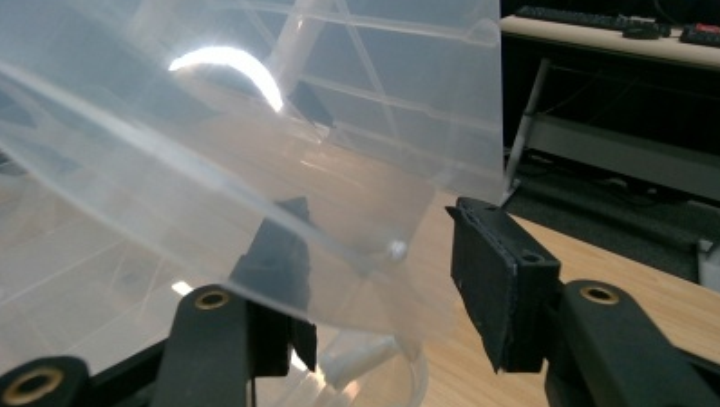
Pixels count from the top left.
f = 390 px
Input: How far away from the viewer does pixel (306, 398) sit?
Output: about 0.28 meters
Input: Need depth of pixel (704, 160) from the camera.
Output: about 1.36 meters
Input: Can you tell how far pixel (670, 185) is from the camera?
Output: about 1.44 meters
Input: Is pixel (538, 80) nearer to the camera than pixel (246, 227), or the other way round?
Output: pixel (246, 227)
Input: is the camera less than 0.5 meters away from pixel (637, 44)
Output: nope
